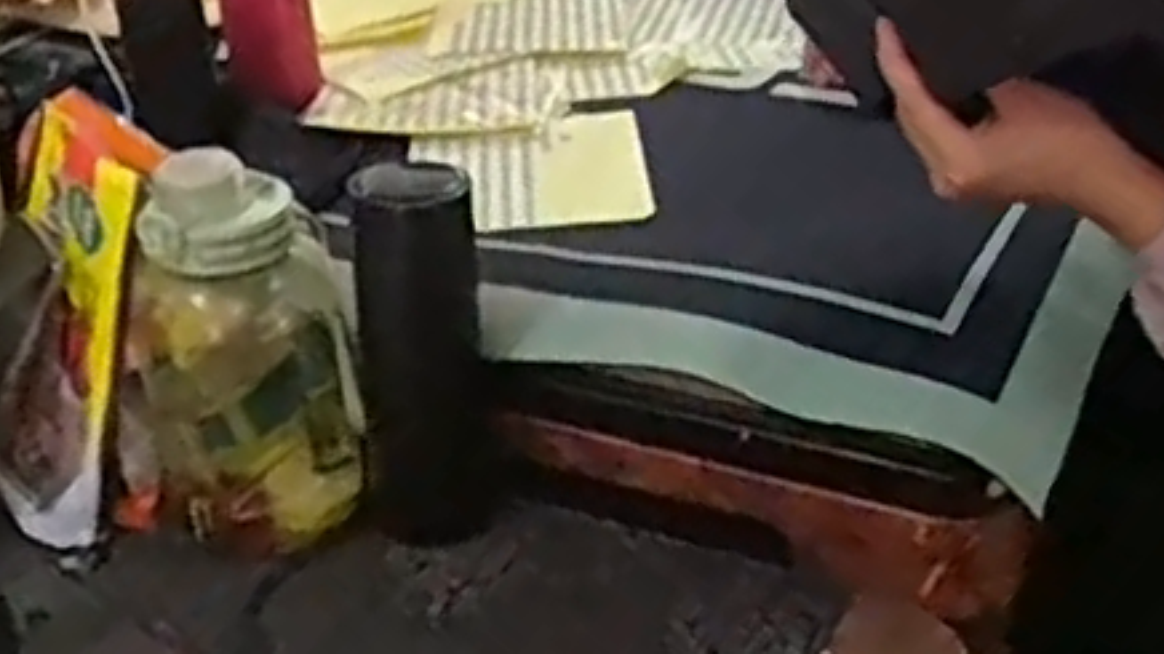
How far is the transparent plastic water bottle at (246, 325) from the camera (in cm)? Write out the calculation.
Edges: (202, 148), (282, 551)
Actual size ≈ 22.3 cm
Size in the image = √((282 − 202)² + (551 − 148)²) = 411 px
Focal length ≈ 1500 px
Depth = focal length × actual size / size in the image = 1500 × 22.3 / 411 = 81.4 cm
